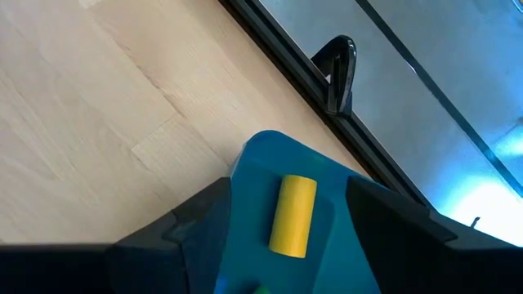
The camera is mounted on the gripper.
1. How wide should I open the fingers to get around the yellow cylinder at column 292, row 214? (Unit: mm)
31 millimetres
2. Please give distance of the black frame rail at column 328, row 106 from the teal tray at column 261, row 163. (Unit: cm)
Just about 7.9 centimetres.
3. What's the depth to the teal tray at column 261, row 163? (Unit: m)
The depth is 0.229 metres.
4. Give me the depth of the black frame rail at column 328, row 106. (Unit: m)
0.240 metres from the camera.
